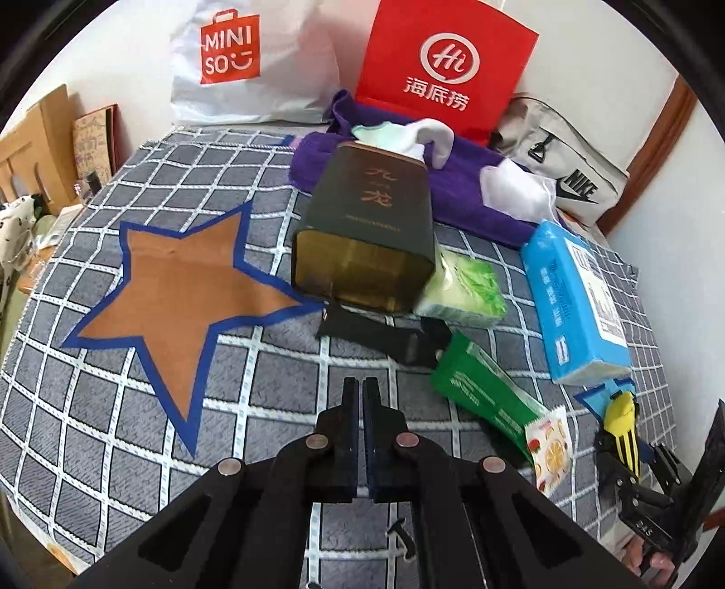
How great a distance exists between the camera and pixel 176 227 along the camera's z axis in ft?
0.615

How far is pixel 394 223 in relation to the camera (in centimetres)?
14.9

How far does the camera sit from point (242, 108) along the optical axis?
0.874ft

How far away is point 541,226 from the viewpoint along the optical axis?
9.17 inches

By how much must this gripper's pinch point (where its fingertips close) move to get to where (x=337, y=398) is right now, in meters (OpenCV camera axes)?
(-0.011, 0.013, 0.024)

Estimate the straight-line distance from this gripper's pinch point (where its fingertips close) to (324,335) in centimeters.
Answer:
5.3

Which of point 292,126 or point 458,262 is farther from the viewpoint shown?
point 292,126

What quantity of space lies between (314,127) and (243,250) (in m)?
0.253

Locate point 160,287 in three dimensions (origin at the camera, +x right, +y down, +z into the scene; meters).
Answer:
(-0.139, -0.019, 0.159)

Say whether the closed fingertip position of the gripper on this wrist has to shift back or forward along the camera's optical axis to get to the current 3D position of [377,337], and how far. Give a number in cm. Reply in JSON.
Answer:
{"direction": "forward", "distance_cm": 5.0}

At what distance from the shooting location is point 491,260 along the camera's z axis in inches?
9.89

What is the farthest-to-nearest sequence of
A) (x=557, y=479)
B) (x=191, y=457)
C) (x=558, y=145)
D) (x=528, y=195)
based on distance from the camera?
1. (x=558, y=145)
2. (x=528, y=195)
3. (x=557, y=479)
4. (x=191, y=457)

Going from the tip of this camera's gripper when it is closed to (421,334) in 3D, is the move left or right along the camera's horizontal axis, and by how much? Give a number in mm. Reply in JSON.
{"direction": "right", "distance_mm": 44}

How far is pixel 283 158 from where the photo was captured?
263 millimetres

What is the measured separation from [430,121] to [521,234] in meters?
0.157

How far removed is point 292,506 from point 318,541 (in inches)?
3.91

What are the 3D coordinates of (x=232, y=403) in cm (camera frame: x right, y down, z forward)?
(-6.9, 4.9, 13.7)

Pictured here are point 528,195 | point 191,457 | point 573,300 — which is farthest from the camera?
point 528,195

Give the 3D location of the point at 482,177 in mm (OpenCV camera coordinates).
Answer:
(164, -182, 311)

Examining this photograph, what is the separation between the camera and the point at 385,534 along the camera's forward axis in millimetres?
118

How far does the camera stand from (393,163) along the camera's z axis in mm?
190

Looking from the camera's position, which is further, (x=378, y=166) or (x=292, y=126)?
(x=292, y=126)

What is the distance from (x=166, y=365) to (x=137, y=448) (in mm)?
56

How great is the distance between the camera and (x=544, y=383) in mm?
193

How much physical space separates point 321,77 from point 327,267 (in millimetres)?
302

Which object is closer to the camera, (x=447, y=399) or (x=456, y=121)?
(x=447, y=399)

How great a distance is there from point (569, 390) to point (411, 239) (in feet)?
0.678
